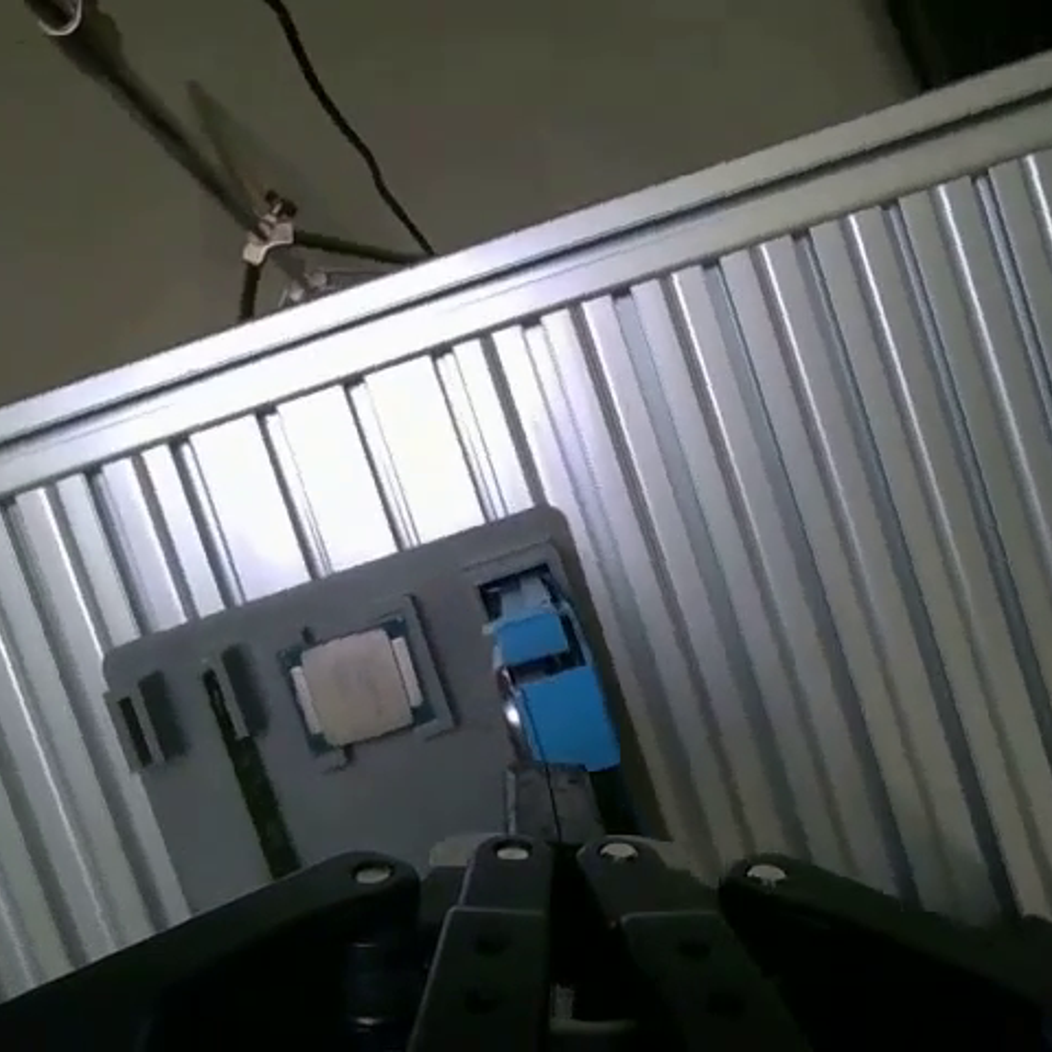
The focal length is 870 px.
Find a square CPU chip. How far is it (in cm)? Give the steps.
Pixel: (362, 682)
Edges: (297, 707), (419, 671)
Apparent size = √((419 - 297)² + (707 - 671)²) = 127 px
Real size ≈ 5.2 cm
Distance from the camera = focal length · real size / apparent size = 870 · 5.2 / 127 = 35.6 cm
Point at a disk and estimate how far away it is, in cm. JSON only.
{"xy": [551, 673], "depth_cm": 21.6}
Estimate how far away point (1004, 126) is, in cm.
36.4
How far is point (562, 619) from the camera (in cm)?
23.1
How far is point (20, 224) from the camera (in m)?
1.17
